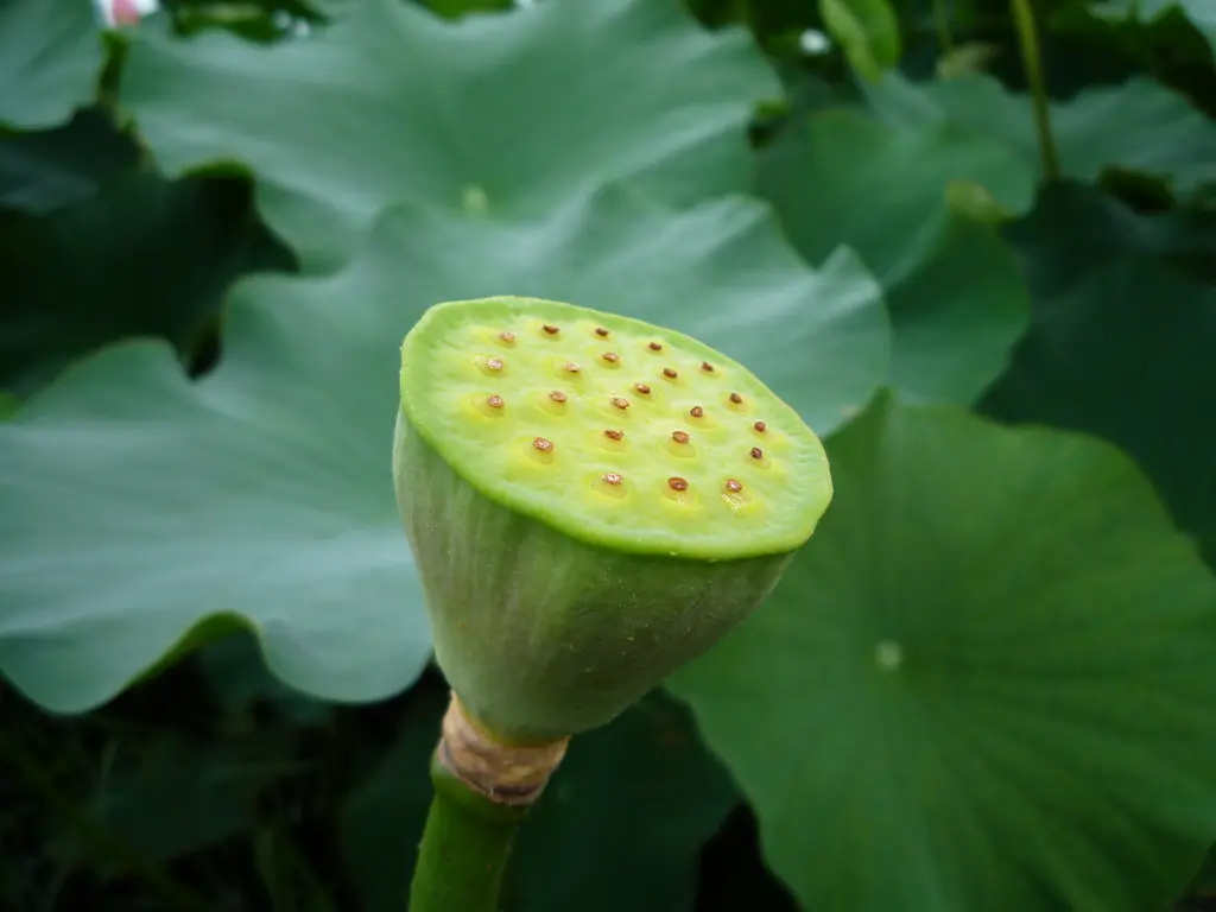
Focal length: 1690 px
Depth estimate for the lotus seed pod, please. 351 mm.
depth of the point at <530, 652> 376 mm.
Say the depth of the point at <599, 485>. 356 mm.
